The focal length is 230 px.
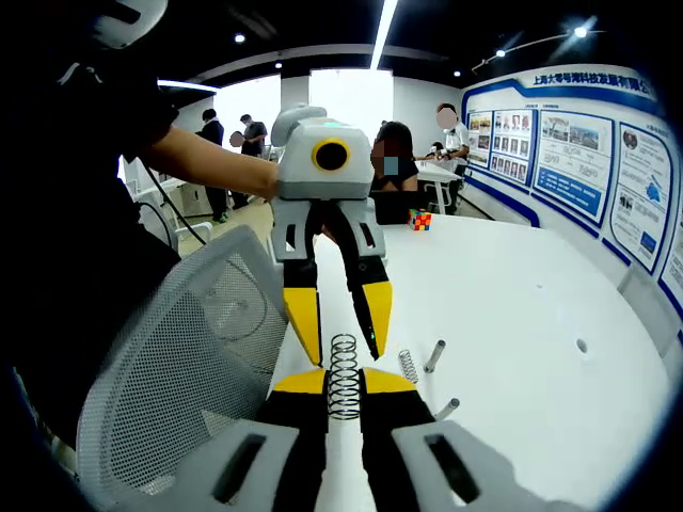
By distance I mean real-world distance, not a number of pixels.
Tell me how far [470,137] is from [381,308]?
186.35 inches

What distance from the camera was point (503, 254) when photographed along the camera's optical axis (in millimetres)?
565

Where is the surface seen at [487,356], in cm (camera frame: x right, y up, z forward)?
(22.2, -14.5, 28.0)

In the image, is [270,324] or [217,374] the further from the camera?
[270,324]

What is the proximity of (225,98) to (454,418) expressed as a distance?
233.94 inches

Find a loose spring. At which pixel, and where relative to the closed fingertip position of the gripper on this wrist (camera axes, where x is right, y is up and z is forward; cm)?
[408, 365], offset (8.3, -7.8, 15.5)

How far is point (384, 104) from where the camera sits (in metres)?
3.678

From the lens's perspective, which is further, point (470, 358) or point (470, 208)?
point (470, 208)

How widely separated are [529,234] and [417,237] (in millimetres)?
592

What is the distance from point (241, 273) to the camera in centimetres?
32.9

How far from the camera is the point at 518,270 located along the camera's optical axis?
0.489 metres

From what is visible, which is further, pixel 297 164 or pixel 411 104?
pixel 411 104

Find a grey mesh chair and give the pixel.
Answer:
(181,363)

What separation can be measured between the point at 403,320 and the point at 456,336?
0.094m

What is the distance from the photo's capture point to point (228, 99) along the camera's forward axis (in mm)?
3590

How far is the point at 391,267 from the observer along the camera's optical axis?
0.500 metres

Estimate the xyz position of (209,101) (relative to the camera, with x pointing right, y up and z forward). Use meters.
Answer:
(-3.218, 3.855, 3.575)

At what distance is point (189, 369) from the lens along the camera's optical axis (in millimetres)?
203

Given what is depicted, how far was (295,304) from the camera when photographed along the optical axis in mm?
141
